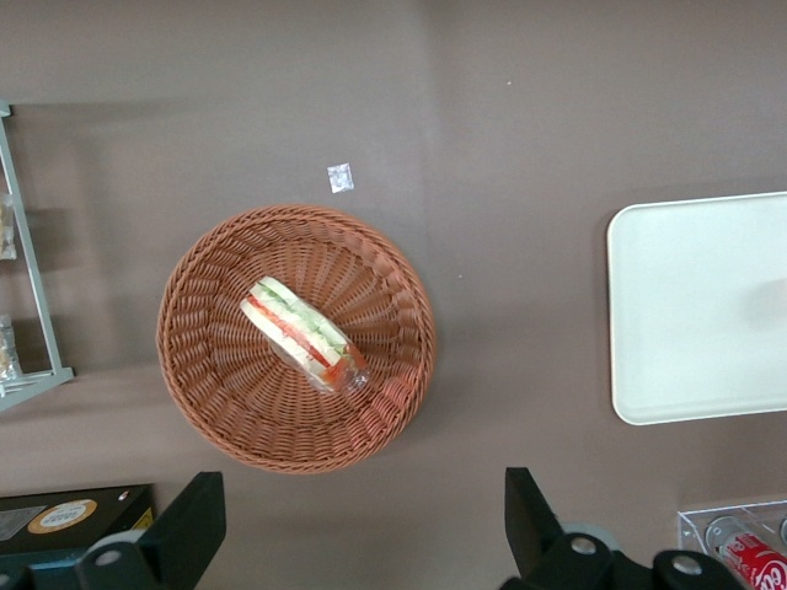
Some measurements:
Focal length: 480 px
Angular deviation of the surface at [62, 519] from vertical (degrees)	0 degrees
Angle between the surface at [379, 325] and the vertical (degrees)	87 degrees
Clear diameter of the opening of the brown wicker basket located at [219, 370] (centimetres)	27cm
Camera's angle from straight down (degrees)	7 degrees
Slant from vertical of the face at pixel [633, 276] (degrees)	90 degrees
